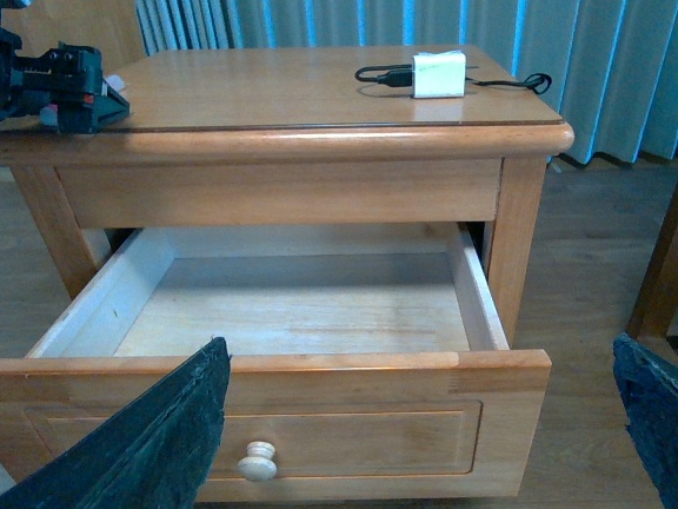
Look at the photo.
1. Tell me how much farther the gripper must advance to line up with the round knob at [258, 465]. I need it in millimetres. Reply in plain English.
The forward distance from the fingertips along the approach axis to the round knob at [258, 465] is 107 mm.
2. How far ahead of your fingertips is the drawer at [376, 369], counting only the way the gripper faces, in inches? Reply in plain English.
The axial distance from the jaws to the drawer at [376, 369] is 5.0 in.
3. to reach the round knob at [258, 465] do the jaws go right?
no
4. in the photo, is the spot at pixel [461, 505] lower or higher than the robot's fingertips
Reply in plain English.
The spot at pixel [461, 505] is lower in the photo.
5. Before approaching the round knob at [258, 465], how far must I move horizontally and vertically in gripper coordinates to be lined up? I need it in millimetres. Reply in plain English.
In the end effector's frame, pointing the fingers straight at the round knob at [258, 465] calls for a shift of 82 mm to the left and 197 mm down.
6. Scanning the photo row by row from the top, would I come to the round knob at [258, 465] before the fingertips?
No.
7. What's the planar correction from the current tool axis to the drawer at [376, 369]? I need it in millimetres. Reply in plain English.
The in-plane displacement from the gripper axis to the drawer at [376, 369] amounts to 8 mm to the left and 131 mm down.
